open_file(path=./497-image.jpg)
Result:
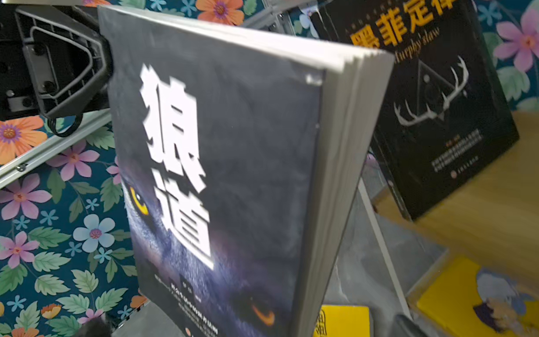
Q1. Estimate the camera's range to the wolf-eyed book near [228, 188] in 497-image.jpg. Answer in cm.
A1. ~12.3 cm.

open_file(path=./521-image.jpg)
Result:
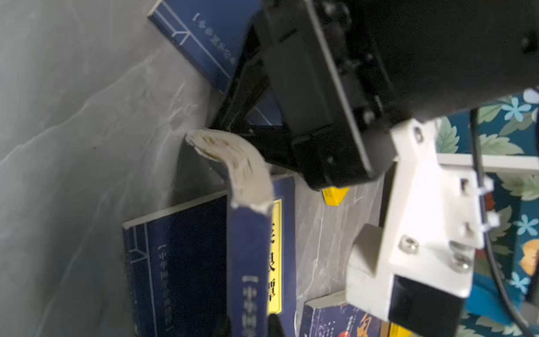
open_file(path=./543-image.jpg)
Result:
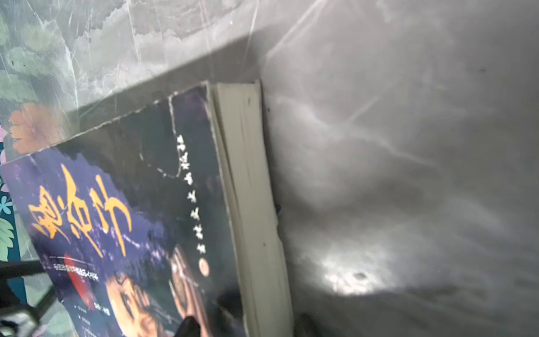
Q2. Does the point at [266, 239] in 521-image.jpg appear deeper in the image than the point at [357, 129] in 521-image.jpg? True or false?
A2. False.

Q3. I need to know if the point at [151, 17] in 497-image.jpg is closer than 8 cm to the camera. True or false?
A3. False.

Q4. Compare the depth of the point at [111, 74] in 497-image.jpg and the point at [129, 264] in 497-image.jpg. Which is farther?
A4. The point at [129, 264] in 497-image.jpg.

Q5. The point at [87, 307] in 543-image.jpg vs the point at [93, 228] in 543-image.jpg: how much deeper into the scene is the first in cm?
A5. ~4.1 cm.

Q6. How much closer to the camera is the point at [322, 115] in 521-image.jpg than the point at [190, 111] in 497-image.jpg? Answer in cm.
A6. 3.2 cm.

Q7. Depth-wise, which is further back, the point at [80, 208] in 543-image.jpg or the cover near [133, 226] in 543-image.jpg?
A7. The point at [80, 208] in 543-image.jpg.

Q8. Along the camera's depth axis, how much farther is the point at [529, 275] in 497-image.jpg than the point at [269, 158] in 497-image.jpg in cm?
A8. ~13.3 cm.

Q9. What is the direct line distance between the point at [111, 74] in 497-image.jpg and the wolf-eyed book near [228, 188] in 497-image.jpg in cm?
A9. ~9.9 cm.

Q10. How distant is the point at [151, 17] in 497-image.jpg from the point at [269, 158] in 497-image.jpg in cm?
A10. ~8.4 cm.

